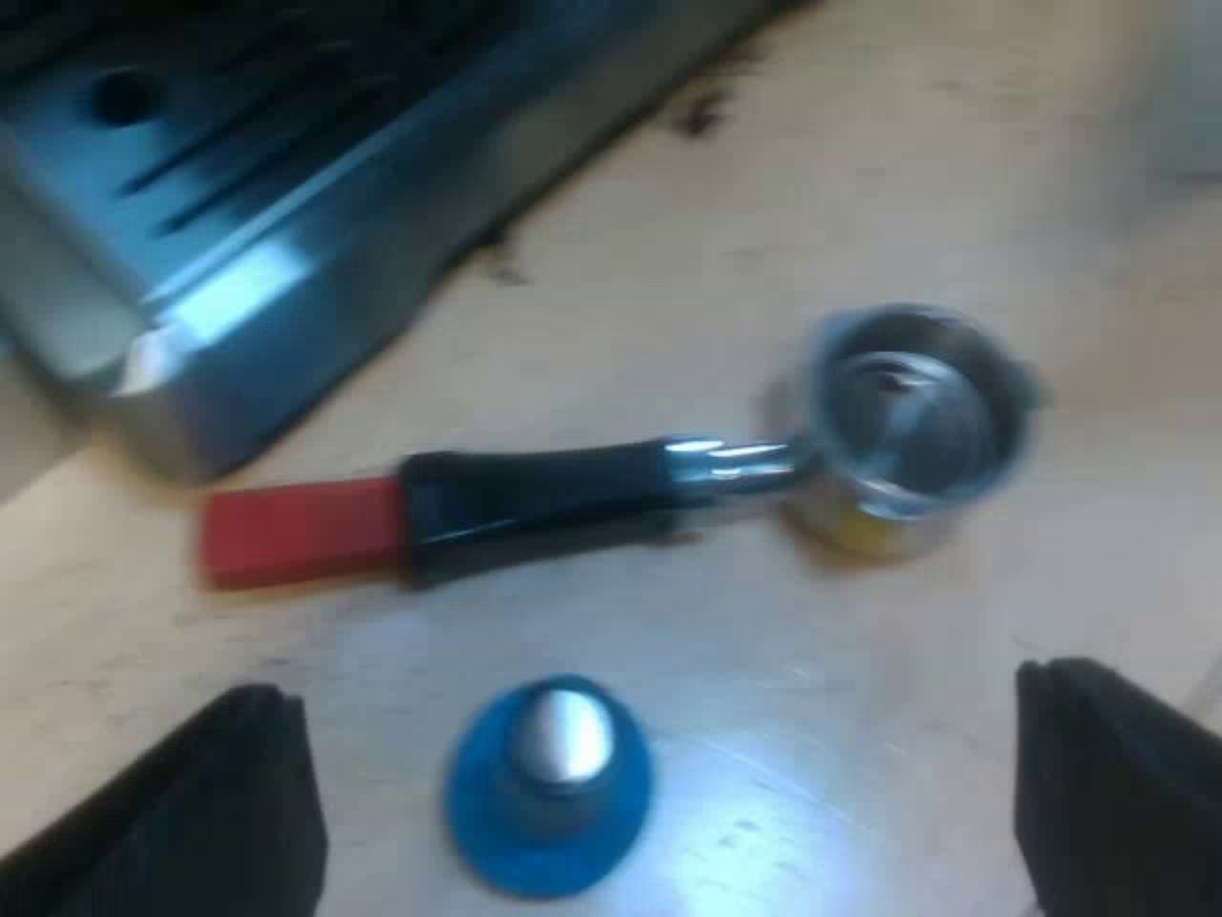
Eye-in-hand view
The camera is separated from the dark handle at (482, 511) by 28.6 centimetres.
